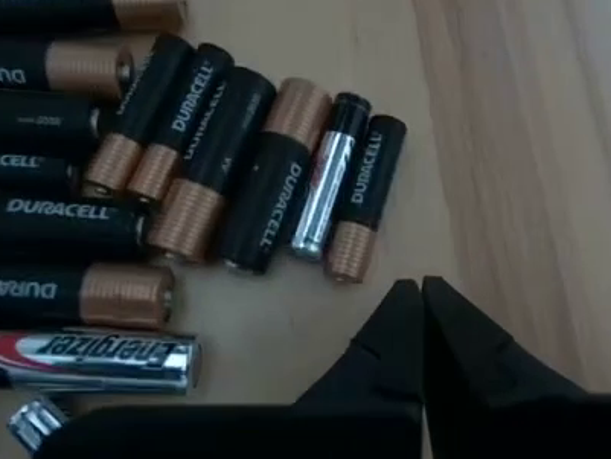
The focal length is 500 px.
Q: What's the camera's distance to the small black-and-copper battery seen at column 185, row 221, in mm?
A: It's roughly 111 mm from the lens.
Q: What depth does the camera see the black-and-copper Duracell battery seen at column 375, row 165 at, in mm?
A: It's 125 mm away.
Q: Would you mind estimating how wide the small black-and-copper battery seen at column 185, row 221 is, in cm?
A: Around 1.2 cm, I'd say.
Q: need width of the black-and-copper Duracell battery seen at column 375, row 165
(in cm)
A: I'd say 1.0 cm.
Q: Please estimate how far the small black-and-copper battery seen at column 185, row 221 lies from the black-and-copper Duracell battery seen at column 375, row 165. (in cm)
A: About 4.7 cm, straight-line.
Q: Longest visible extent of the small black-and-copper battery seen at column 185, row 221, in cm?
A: 4.9 cm, roughly.
